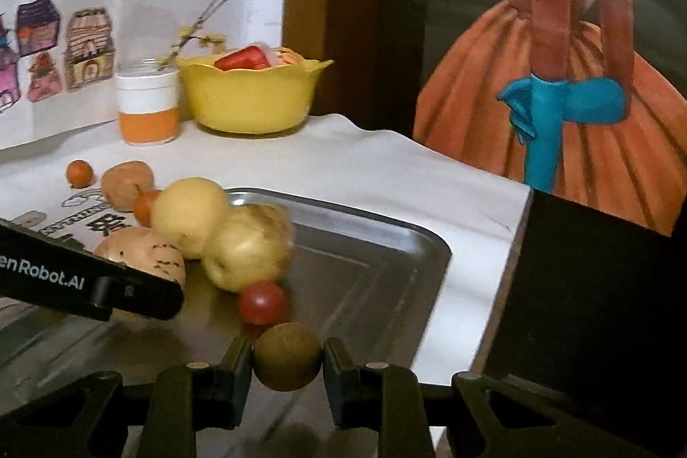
camera to the red fruit at (261, 305) distance pls
Give it in cm. Tell me briefly.
=> Looks like 21.9 centimetres.
camera to the yellow bowl at (240, 100) distance pls
Give it in cm. Answer in a sentence.
=> Its depth is about 49.5 centimetres.
Any idea how wide the large yellow fruit at (249, 248) is (cm)? Answer in a sentence.
=> It's about 5.4 centimetres across.
Depth reading at the steel tray at (365, 276) (cm)? Answer in a sentence.
=> It's roughly 27.4 centimetres from the lens.
Which is the more faraway one, the large yellow fruit at (249, 248) or the orange-and-white cup at (145, 87)? Answer in a sentence.
=> The orange-and-white cup is further.
